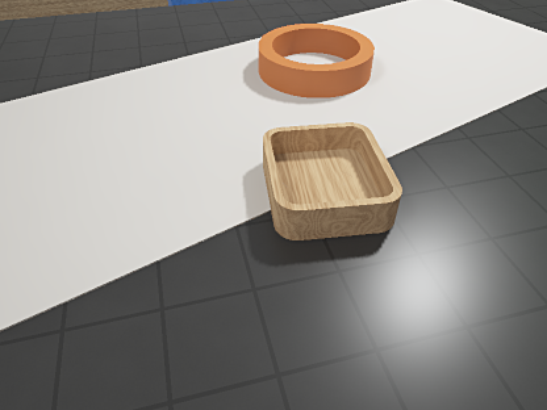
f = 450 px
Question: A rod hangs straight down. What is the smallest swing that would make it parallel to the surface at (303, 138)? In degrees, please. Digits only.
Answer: 0

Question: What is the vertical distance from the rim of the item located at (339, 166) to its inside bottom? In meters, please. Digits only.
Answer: 0.018

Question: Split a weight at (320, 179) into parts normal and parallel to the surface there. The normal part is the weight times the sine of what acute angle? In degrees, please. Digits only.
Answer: 90

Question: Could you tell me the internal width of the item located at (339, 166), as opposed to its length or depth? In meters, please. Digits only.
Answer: 0.061

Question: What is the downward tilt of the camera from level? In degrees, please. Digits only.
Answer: 43

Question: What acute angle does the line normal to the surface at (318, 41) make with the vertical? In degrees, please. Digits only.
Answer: 90

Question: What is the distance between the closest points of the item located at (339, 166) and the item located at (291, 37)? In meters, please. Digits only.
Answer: 0.072

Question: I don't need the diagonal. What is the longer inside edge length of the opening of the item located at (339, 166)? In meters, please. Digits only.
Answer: 0.069

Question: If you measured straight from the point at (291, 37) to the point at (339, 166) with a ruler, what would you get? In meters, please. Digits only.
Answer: 0.180

